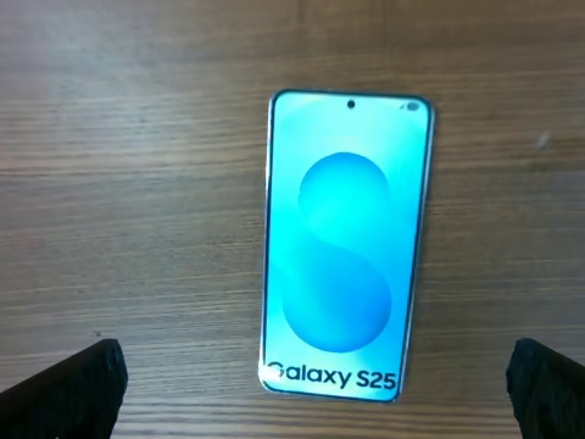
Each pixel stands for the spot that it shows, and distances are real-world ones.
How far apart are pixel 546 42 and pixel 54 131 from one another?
22.5 cm

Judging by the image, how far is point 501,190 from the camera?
0.566 ft

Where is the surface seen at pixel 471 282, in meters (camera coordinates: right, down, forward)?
(0.085, 0.030, 0.182)

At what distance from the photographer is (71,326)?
21.1 centimetres

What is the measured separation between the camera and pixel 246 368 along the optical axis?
20.5cm

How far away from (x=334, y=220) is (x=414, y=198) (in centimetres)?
3.7

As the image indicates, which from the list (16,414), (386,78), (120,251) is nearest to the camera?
(16,414)

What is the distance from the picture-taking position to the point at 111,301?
206mm

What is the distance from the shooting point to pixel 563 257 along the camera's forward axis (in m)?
0.175

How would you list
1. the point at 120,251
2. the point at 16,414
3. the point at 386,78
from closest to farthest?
the point at 16,414 → the point at 386,78 → the point at 120,251

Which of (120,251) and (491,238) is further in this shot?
(120,251)

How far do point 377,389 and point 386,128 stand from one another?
0.124m

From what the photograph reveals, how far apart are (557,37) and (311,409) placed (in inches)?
8.23

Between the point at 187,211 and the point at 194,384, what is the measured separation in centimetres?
9.2

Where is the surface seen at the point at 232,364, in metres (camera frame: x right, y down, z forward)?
(-0.031, 0.074, 0.205)

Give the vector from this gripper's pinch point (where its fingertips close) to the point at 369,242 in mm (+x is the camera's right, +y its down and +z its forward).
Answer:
(30, -24, 83)

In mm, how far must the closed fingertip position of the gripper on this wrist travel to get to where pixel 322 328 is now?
96

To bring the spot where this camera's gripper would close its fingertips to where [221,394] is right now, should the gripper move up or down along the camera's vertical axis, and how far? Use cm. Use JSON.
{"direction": "down", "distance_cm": 5.8}

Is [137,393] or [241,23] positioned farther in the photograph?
[137,393]

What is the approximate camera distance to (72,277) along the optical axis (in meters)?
0.206

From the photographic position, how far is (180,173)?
189 millimetres

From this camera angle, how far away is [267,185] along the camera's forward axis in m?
0.181

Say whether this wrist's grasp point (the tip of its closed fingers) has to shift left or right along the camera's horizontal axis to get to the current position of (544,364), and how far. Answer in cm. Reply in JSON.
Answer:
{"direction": "right", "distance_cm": 4.7}

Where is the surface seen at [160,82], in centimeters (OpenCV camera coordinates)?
(-5.9, -6.2, 18.3)

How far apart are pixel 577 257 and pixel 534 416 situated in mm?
125

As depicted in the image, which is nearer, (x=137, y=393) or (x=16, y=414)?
(x=16, y=414)

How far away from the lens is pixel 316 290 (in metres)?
0.185
